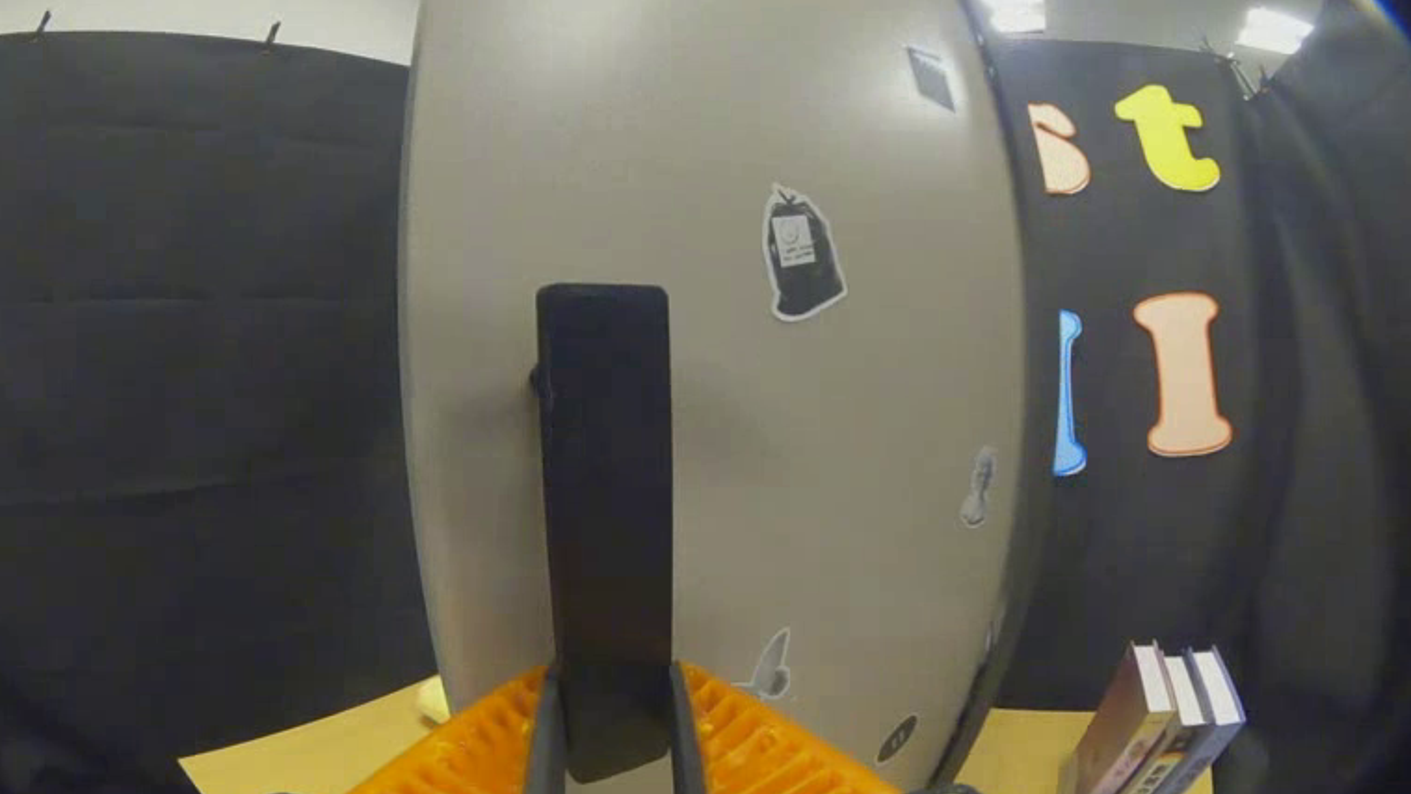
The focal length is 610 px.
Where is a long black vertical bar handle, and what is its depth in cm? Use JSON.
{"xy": [599, 380], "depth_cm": 13.2}
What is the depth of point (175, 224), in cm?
71.3
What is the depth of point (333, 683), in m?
0.884
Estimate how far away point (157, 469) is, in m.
0.711
